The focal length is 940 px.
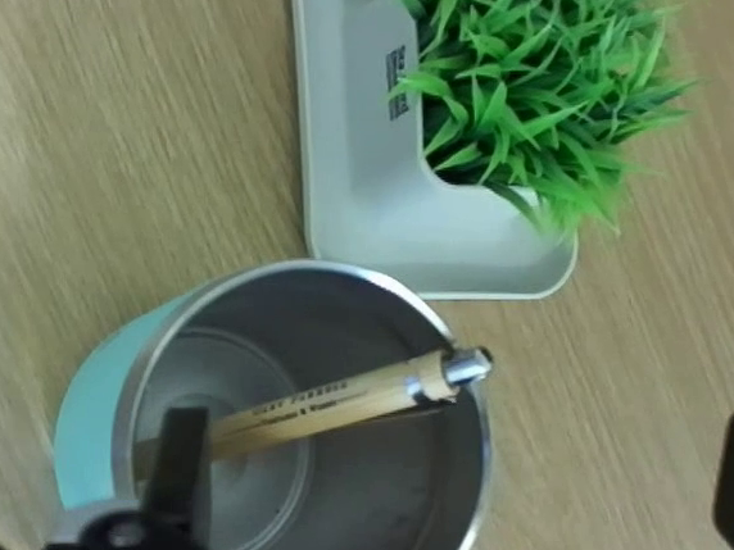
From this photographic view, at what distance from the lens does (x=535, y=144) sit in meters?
0.27

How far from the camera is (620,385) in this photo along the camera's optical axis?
1.250 feet

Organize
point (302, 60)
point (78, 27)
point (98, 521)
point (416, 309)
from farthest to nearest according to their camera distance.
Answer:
point (302, 60), point (78, 27), point (416, 309), point (98, 521)

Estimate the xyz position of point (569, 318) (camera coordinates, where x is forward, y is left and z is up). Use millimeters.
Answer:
(375, -78, -17)

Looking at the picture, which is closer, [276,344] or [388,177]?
[276,344]

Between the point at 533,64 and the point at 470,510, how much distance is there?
134mm

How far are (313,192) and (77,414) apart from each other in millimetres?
121

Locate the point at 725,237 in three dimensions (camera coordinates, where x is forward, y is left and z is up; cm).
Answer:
(41.7, -15.2, 1.5)

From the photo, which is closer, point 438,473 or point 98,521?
point 98,521

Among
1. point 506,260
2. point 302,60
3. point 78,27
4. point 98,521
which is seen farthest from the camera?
point 506,260

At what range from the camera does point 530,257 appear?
0.37 m

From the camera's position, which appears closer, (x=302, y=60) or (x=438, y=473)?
(x=438, y=473)

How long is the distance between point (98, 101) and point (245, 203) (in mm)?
58

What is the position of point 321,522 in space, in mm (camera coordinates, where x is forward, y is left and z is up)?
(272, 13, -73)

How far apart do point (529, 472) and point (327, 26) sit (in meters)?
0.18

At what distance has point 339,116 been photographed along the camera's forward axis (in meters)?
0.34

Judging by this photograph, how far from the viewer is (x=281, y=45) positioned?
0.34 m

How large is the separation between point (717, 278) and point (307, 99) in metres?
0.20

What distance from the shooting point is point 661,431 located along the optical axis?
0.39 metres

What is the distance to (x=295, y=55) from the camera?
336mm

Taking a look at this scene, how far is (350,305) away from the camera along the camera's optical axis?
23.1 centimetres

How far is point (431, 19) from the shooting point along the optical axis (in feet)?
0.96

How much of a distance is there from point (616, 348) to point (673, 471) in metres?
0.06
